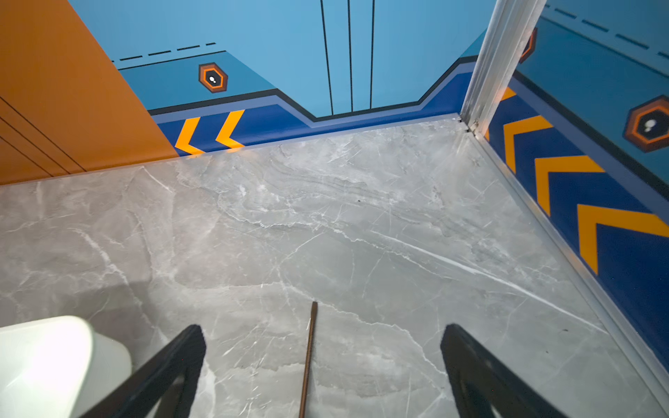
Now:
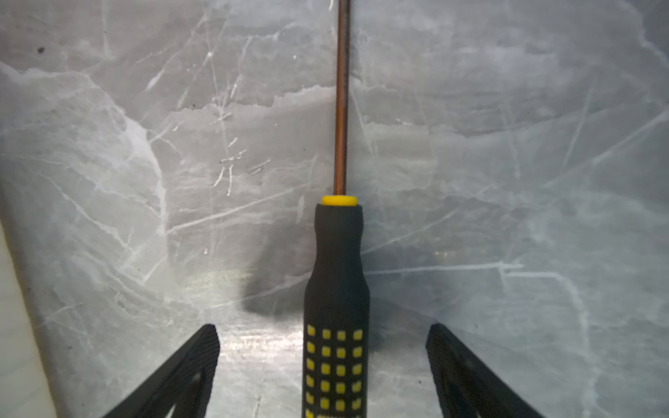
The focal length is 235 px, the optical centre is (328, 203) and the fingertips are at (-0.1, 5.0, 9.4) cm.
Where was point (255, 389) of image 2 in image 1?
out of view
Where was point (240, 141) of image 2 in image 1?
[259, 389]
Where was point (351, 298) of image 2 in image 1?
out of view
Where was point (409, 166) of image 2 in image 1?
[336, 412]
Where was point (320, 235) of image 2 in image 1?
out of view
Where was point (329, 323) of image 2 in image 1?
out of view
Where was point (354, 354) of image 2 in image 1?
out of view
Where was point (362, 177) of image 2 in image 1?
[313, 416]
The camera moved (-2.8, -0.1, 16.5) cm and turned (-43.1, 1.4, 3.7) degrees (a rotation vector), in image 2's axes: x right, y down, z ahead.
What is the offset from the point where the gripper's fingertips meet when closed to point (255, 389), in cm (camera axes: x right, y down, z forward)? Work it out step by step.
Match in image 1: out of view, so can't triangulate
Depth ≈ 11.3 cm
Right of the camera ≈ -3.5 cm
Down from the camera ≈ 8.4 cm
From the fingertips = (right, down, depth) − fingertips = (-3.5, 8.4, 11.3) − (-0.1, 5.0, 9.4) = (-3.4, 3.4, 1.9) cm
Would closing now pinch that exact spot? no
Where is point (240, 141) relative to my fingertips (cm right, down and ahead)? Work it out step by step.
Match in image 1: (259, 389)
Lens distortion: small, but non-square pixels can throw off triangulation
Depth ≈ 10.3 cm
Right of the camera ≈ -3.8 cm
Down from the camera ≈ -2.5 cm
From the fingertips = (right, down, depth) − fingertips = (-3.8, -2.5, 10.3) − (-0.1, 5.0, 9.4) = (-3.7, -7.5, 0.9) cm
Would closing now pinch that exact spot? no
